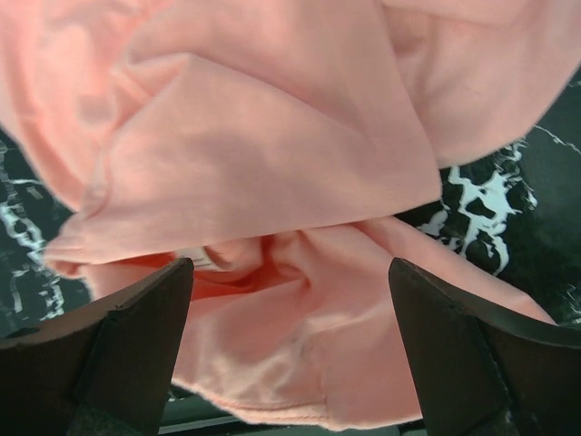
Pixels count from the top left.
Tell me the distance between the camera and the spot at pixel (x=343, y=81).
0.19 m.
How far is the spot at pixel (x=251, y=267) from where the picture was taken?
0.20 m.
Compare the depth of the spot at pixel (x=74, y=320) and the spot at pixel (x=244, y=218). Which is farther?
The spot at pixel (x=244, y=218).
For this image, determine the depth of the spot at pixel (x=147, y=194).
0.17 m.
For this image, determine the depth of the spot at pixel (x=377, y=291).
0.18 m.
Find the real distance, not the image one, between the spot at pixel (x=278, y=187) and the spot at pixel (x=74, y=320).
0.11 m.
